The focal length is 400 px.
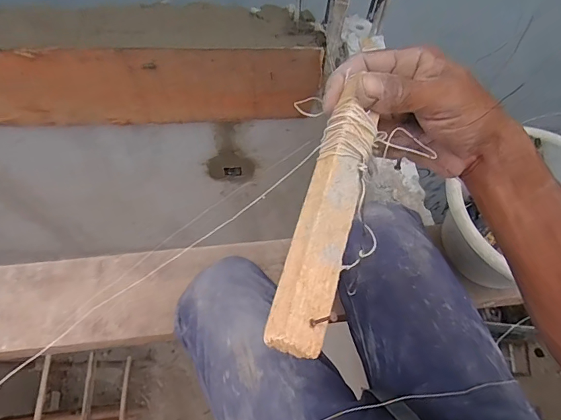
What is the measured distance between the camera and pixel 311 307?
0.747ft

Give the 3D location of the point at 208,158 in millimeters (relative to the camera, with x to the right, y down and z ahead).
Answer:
(-270, -194, 1508)

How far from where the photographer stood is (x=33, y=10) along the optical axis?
3.326ft

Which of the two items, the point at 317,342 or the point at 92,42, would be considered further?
the point at 92,42

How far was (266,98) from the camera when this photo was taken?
3.854 feet

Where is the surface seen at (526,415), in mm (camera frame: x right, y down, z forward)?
(270, 226, 445)

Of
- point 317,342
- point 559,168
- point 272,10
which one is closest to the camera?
point 317,342

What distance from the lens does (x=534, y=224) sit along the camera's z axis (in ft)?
1.068

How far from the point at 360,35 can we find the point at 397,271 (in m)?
0.759

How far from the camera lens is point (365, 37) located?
105.9 centimetres

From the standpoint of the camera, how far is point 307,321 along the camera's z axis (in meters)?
0.224

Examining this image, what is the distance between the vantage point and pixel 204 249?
0.663 metres

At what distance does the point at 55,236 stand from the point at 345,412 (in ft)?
7.081

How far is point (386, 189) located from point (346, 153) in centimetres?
65.3

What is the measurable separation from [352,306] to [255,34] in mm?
738

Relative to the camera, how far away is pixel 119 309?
0.647 metres

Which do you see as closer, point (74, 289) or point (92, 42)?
point (74, 289)

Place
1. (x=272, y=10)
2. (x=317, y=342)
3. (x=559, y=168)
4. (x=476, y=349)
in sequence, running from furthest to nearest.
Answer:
(x=272, y=10) > (x=559, y=168) > (x=476, y=349) > (x=317, y=342)

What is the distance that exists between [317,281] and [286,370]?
0.286m

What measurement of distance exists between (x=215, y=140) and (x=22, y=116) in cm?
56.4

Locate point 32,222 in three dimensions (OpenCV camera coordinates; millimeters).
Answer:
(-1258, 65, 2048)

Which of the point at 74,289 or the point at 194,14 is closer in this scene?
the point at 74,289

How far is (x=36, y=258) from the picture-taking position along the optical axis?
7.680 ft
